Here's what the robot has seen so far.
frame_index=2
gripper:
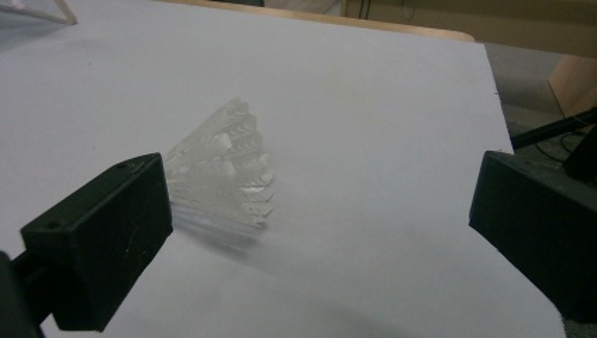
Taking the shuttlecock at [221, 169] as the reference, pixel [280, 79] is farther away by 15 cm.
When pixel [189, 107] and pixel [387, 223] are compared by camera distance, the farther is pixel [189, 107].
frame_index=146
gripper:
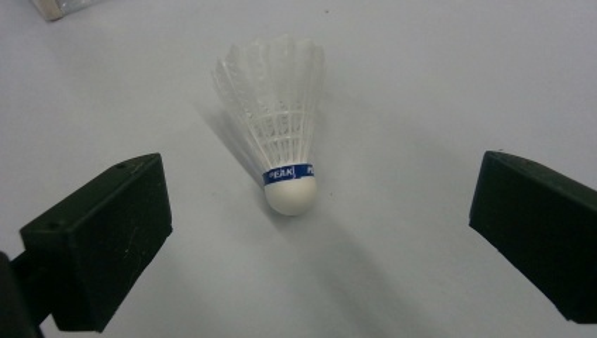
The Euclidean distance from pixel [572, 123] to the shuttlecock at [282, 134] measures 18 cm.
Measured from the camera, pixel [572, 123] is 19 cm away.
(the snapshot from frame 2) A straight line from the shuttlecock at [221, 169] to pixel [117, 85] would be 20 cm long.
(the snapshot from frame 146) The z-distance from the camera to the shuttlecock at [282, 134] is 15 cm.
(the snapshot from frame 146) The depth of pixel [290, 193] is 15 cm.
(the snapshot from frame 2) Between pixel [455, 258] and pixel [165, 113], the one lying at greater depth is pixel [165, 113].
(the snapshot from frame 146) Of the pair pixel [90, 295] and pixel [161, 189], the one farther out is pixel [161, 189].
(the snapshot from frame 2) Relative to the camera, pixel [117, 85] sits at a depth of 27 cm.
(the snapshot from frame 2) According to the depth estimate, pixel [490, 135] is 23 cm from the camera.
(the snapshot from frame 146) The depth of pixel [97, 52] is 21 cm.
